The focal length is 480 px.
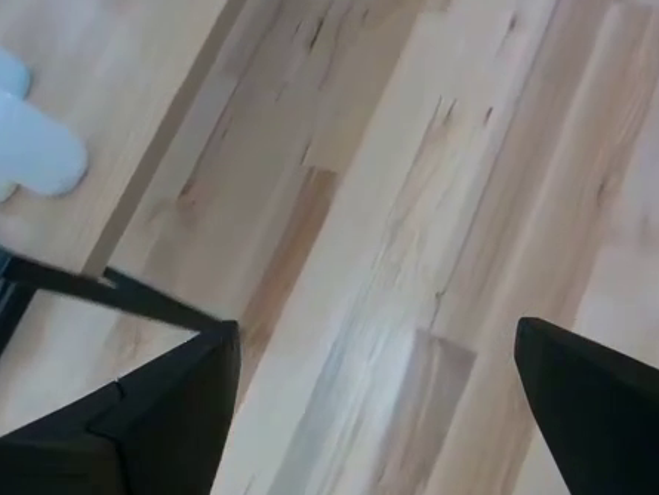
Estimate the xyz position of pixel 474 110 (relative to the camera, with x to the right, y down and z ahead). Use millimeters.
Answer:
(103, -97, 341)

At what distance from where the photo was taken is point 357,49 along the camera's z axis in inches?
15.33

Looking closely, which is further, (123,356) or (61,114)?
(123,356)

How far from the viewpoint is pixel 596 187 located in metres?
0.299

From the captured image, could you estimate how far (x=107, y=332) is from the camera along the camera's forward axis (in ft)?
1.254

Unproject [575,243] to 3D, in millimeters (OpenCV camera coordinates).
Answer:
(151, -2, 292)

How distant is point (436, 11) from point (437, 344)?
0.259m

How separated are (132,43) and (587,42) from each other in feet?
0.963

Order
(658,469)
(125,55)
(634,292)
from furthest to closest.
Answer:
(634,292), (125,55), (658,469)

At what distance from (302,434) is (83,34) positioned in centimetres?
26.9

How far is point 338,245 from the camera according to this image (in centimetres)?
34.2

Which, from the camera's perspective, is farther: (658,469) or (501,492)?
(501,492)

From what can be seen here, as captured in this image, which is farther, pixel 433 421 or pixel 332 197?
pixel 332 197

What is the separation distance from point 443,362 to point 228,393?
0.223 m

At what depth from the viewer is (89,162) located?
23.3 cm

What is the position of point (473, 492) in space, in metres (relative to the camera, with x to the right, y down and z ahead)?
(0.082, 0.140, 0.268)

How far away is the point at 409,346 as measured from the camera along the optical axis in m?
0.305

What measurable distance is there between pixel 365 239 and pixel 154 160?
0.156m

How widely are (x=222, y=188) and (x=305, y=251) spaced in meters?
0.095

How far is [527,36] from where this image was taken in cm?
34.6

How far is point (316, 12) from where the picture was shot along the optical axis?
0.416m

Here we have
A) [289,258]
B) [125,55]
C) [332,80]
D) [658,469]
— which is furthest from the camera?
[332,80]

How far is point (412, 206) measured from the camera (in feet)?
1.093
